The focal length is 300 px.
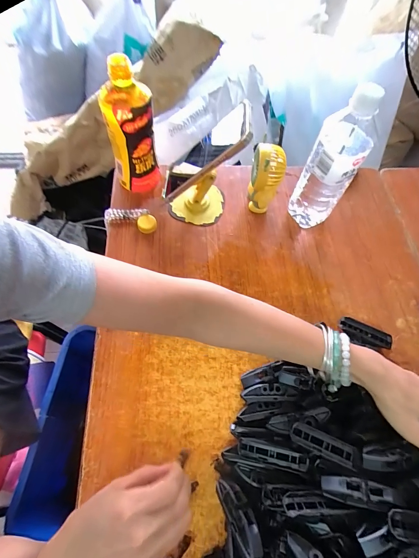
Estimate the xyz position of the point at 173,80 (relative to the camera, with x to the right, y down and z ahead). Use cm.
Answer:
(-8.5, -47.5, 71.7)

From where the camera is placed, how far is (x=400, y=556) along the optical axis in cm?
26.1

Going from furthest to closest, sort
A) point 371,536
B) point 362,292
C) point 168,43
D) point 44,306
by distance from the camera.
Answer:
point 168,43 → point 362,292 → point 371,536 → point 44,306

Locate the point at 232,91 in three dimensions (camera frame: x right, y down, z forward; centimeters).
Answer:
(5.4, -45.0, 71.9)

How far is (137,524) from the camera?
0.240 m

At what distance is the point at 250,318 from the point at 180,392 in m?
0.147

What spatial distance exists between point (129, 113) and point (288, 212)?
0.294m

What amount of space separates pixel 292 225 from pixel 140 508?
0.433 m

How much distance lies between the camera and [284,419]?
331 millimetres

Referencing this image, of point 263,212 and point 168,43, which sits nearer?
point 263,212

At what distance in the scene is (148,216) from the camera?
48.7 centimetres

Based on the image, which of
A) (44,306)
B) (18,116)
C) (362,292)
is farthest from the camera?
(18,116)

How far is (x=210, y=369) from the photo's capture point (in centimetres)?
39.1

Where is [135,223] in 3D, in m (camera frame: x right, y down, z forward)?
(-0.122, -0.091, 0.491)

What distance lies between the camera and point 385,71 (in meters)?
0.797

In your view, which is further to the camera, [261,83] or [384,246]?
[261,83]

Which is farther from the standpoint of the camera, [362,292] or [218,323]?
[362,292]

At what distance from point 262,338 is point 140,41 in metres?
1.079

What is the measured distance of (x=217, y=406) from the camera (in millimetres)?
370

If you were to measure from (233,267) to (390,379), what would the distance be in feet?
0.803

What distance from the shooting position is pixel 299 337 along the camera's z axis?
1.003 feet

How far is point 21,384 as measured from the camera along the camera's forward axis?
44.4 cm

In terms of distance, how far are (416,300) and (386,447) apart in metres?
0.248
